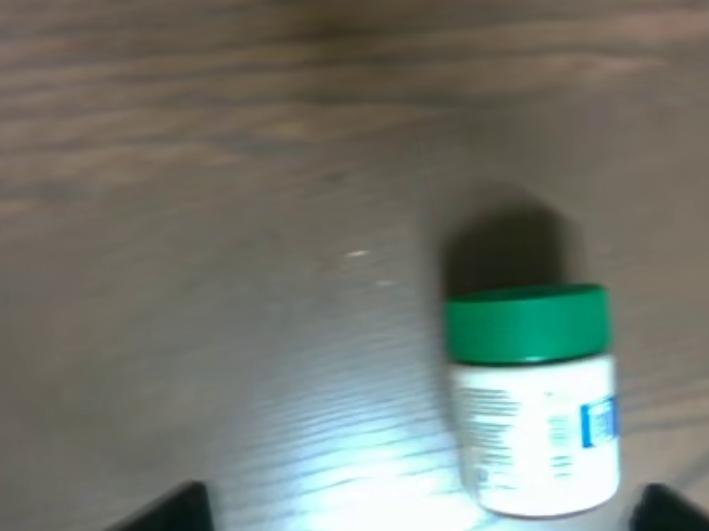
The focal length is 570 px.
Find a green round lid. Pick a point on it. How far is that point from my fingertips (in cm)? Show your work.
Where the fingertips would meet: pixel (413, 513), depth ≈ 9.5 cm
Green round lid: pixel (521, 324), depth ≈ 20.3 cm
Forward = object depth - fingertip depth = 20.3 - 9.5 = 10.8 cm
Right of the fingertips ≈ 3.8 cm
Down from the fingertips ≈ -3.0 cm
Straight-line distance = √(forward² + right² + down²) = √(10.8² + 3.8² + (-3.0)²) = 11.8 cm
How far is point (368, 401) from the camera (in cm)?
26.5
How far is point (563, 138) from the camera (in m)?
0.261
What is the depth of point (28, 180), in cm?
24.3
